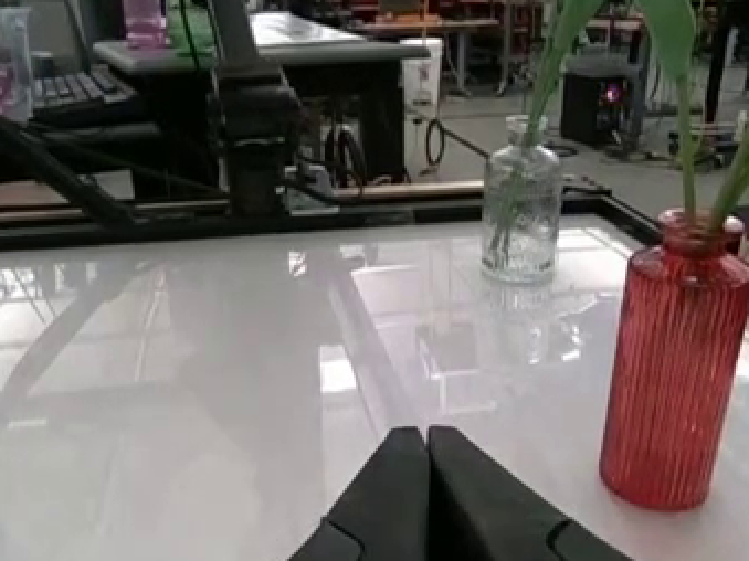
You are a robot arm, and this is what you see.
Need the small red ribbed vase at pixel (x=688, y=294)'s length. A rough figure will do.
Approx. 14 centimeters.

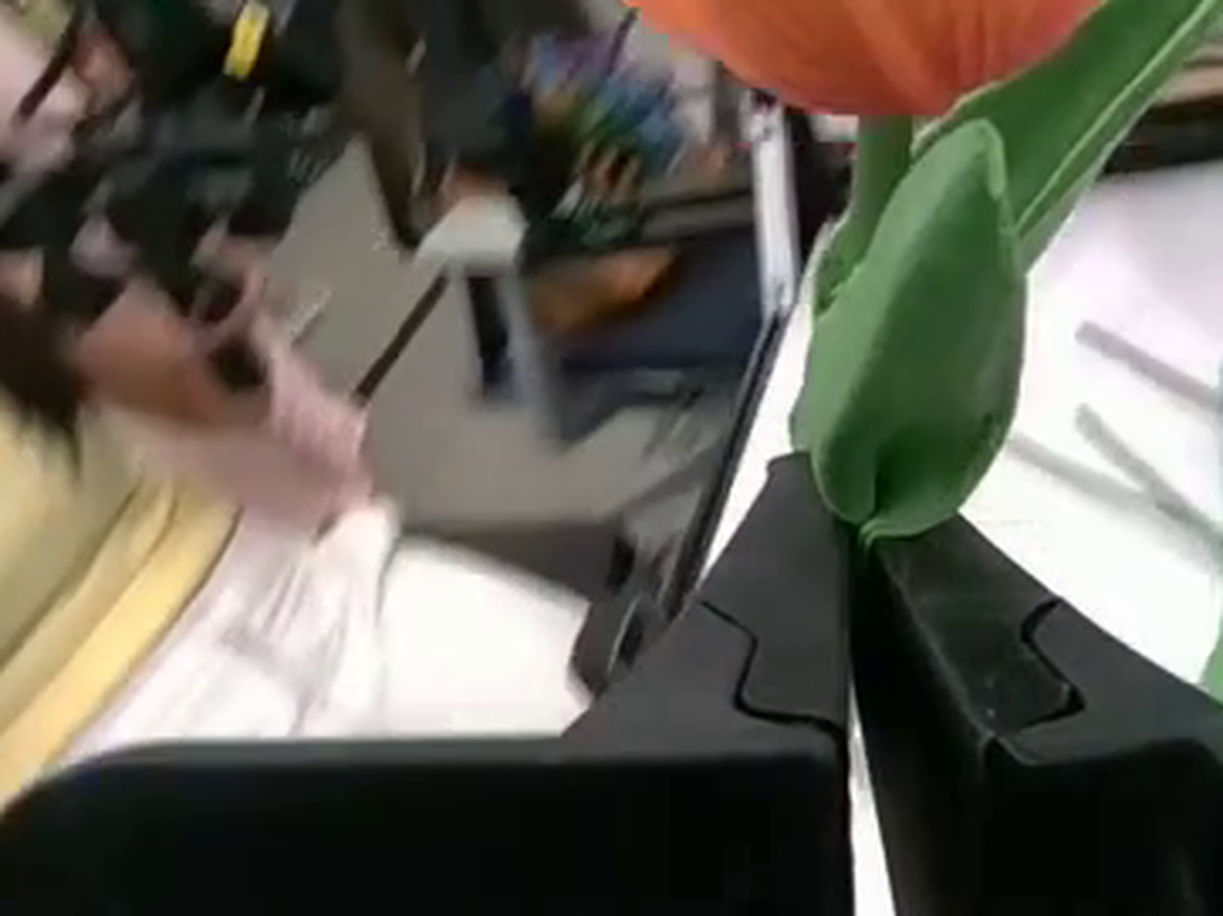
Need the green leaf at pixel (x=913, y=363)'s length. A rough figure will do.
Approx. 3 centimeters.

